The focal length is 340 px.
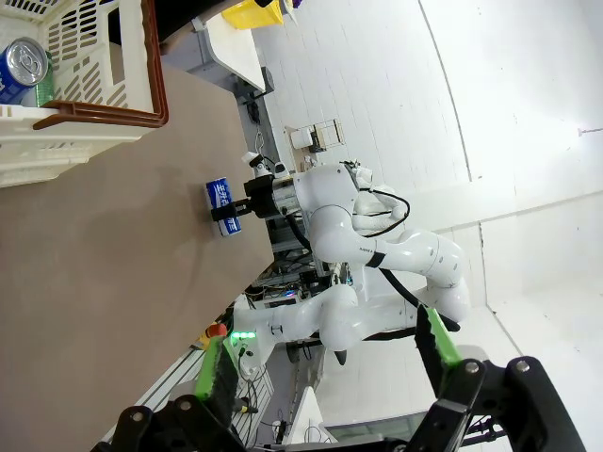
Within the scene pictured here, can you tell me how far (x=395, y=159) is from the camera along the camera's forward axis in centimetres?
422.6

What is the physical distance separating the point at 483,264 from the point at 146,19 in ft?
15.965

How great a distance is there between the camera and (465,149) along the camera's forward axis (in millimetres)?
3958

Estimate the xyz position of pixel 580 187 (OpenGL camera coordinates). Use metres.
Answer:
(3.939, 0.634, -3.631)

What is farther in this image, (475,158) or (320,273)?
(475,158)

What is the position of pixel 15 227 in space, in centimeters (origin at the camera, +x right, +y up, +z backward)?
(-33.0, 0.6, -29.4)

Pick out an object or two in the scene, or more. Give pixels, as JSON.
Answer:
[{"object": "can", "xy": [20, 67]}]

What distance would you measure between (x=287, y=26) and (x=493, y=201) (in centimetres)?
362.7

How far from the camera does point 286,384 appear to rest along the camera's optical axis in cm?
339.3

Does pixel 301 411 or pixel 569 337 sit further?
pixel 569 337

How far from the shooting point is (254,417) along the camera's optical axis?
3.295 feet

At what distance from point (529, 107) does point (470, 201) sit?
156.3 cm

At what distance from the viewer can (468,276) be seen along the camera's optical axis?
438.4cm

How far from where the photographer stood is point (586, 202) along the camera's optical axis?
12.004 feet

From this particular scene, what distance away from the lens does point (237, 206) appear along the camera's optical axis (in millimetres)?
745

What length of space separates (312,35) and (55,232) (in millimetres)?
4551

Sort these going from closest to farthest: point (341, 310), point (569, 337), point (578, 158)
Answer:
point (341, 310)
point (569, 337)
point (578, 158)

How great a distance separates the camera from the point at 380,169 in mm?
4313
